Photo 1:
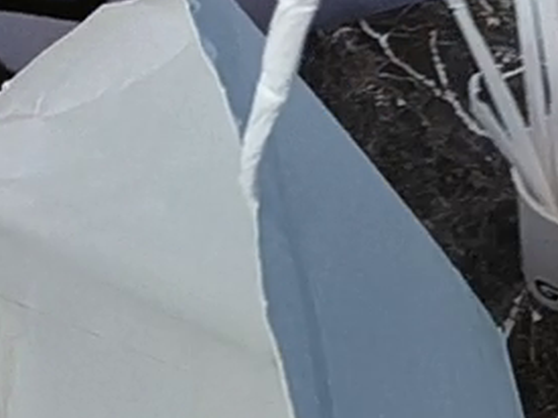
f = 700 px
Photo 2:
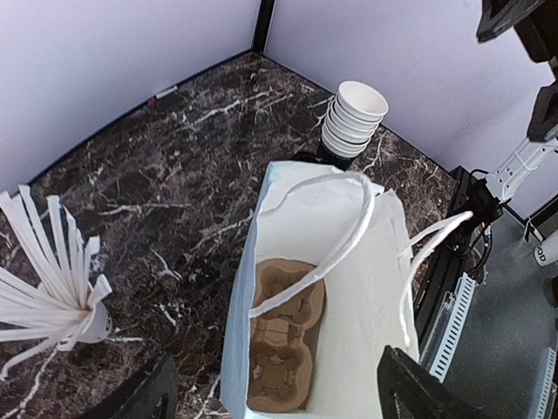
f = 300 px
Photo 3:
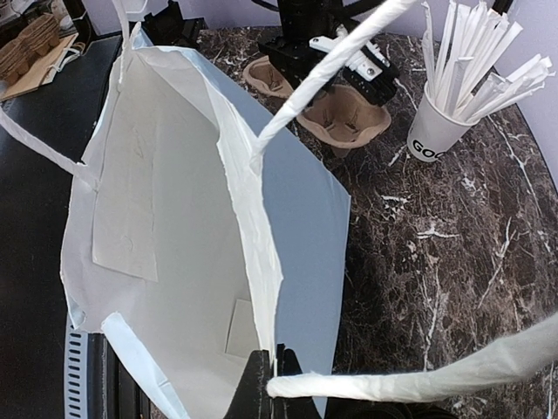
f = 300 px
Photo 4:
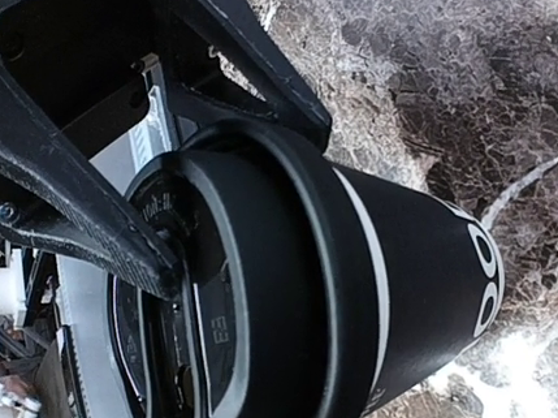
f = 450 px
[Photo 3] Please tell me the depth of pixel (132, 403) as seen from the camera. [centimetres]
27.8 cm
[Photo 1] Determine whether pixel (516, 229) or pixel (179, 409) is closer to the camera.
Pixel (179, 409)
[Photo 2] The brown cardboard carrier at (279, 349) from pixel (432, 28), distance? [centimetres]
75.0 cm
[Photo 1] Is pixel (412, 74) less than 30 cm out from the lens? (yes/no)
No
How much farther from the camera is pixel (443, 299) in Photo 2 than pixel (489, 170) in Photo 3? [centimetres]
8.8 cm
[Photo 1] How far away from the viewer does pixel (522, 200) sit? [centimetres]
35.5 cm
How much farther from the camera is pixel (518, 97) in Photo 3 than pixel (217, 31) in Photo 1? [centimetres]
13.6 cm
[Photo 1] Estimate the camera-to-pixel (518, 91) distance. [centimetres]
54.5 cm
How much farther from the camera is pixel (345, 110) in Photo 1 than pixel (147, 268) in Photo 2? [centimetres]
13.7 cm
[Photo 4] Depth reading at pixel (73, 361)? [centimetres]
60.7 cm
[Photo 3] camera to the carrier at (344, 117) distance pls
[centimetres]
39.6 cm
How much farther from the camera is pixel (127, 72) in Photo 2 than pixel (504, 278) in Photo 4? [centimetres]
40.2 cm
